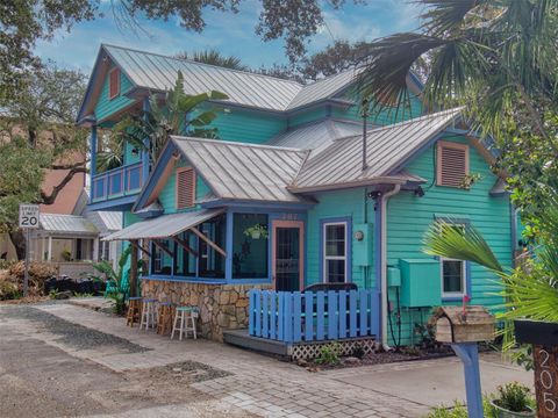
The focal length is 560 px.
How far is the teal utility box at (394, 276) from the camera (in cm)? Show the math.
Edges: (393, 266), (394, 287)
Actual span ≈ 39.1 cm
Span in pixels = √((394 − 393)² + (287 − 266)²) = 21 px
Depth = focal length × actual span / span in pixels = 560 × 39.1 / 21 = 1042.7 cm
